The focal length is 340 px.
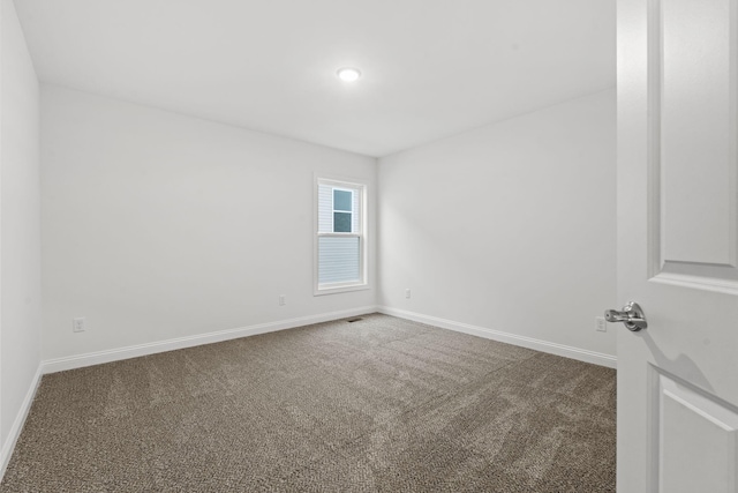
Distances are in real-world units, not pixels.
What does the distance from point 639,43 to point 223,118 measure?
12.4 feet

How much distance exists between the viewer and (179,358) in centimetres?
328

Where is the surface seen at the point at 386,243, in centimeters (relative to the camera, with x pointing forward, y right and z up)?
(527, 27, 5)

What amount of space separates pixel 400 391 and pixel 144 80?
3.26 metres

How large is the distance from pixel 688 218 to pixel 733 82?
9.7 inches

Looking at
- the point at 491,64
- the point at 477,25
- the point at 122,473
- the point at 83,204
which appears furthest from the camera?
the point at 83,204

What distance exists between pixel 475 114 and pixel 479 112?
66 millimetres

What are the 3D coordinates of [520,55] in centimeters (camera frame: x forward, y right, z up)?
(250, 110, 139)

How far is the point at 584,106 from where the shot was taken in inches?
124

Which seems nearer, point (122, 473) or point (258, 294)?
point (122, 473)

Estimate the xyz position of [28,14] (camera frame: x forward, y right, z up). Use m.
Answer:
(2.07, -2.05, 1.40)

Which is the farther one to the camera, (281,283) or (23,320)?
(281,283)

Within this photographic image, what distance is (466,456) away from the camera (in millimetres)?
1771

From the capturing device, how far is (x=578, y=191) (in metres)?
3.21

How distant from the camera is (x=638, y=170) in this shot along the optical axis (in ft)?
2.63

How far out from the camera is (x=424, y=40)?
232cm

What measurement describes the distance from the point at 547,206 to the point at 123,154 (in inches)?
164

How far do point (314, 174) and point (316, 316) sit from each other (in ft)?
6.33

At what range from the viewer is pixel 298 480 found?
1.59m

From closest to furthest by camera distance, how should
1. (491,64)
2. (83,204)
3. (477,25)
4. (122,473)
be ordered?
1. (122,473)
2. (477,25)
3. (491,64)
4. (83,204)

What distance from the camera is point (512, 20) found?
6.95 ft

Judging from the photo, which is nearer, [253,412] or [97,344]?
[253,412]

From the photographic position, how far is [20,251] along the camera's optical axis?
85.5 inches
